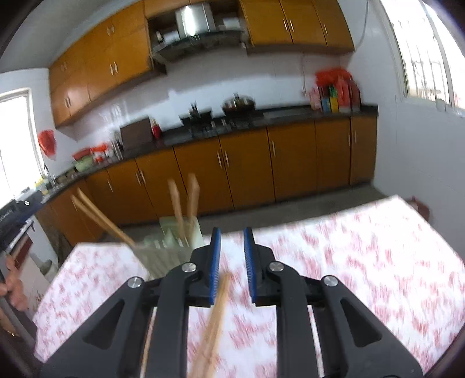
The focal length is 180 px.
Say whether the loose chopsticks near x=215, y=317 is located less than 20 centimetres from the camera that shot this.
No

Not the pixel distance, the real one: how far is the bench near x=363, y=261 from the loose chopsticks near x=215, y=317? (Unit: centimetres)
32.3

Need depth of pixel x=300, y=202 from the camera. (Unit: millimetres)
1605

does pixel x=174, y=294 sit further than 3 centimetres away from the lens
Yes

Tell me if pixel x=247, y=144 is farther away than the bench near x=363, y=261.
Yes

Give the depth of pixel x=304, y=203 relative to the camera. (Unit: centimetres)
156.8

